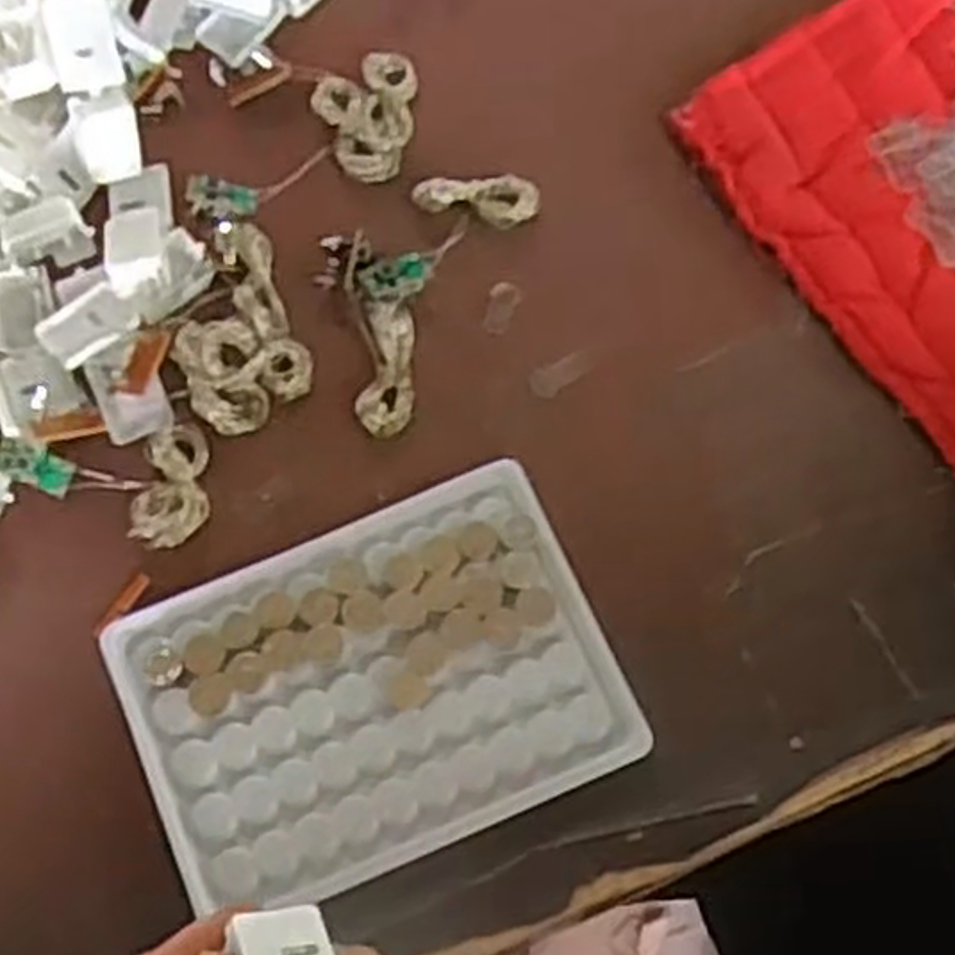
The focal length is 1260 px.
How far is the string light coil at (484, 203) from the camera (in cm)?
39.9
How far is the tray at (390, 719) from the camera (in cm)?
35.1
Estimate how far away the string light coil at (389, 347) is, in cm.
38.1
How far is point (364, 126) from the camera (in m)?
0.401
